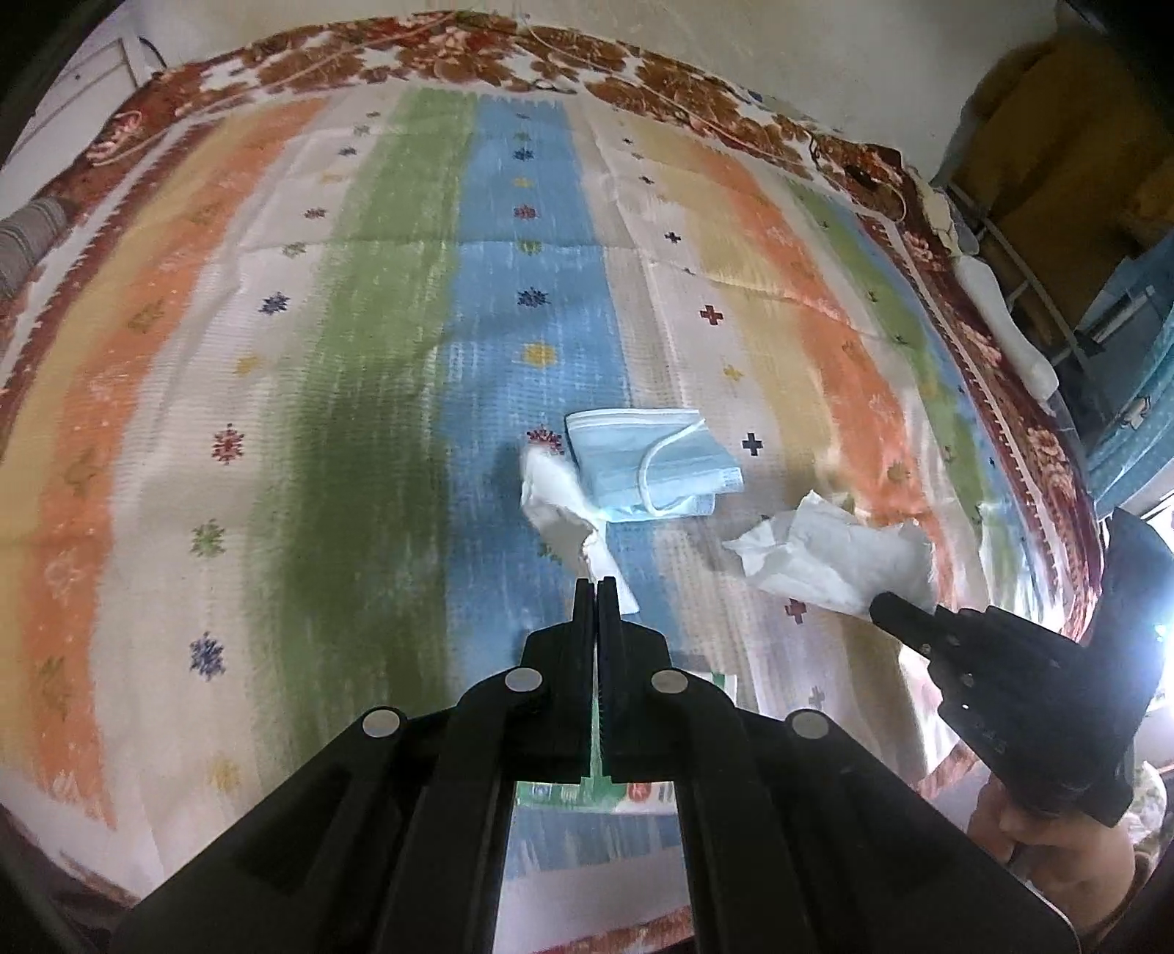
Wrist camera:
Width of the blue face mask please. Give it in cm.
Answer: around 9.1 cm
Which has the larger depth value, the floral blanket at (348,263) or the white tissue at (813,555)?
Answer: the floral blanket
